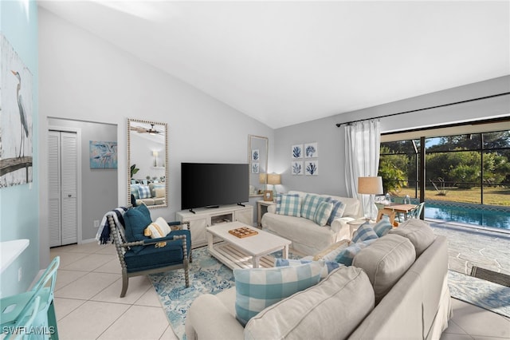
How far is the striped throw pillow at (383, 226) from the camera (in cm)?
178.9
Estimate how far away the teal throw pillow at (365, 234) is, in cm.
171.9
